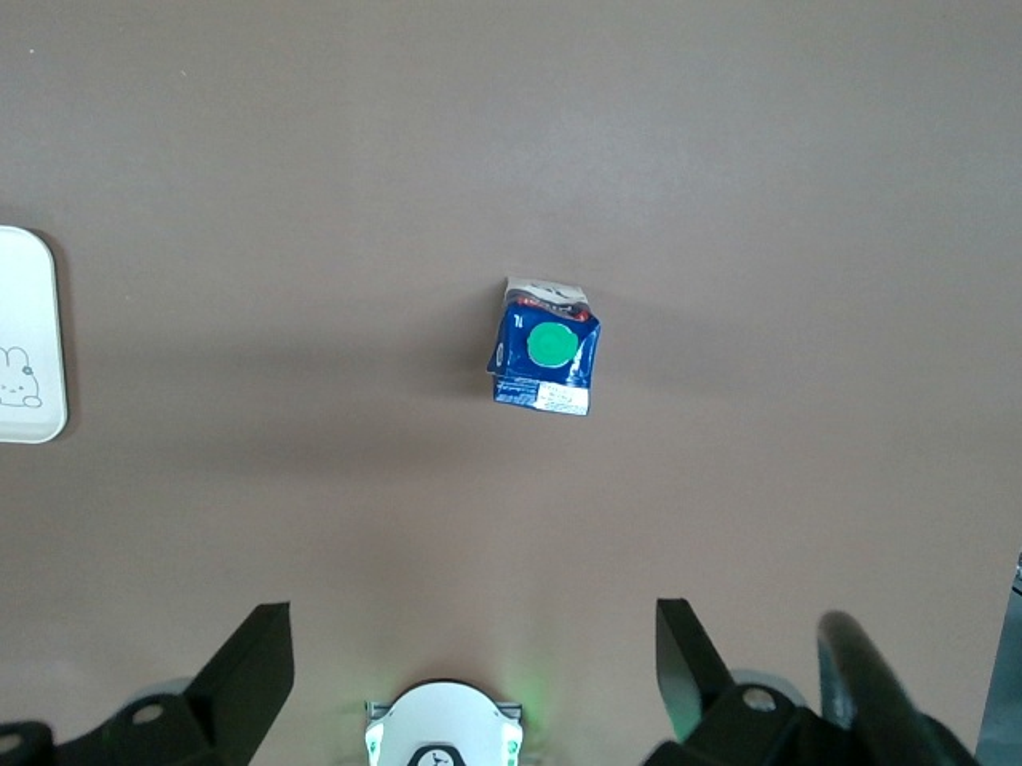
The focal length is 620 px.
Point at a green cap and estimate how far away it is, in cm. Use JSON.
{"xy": [551, 342], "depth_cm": 44.1}
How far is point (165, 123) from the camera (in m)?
0.583
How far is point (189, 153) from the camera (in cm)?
59.0
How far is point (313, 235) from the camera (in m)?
0.612
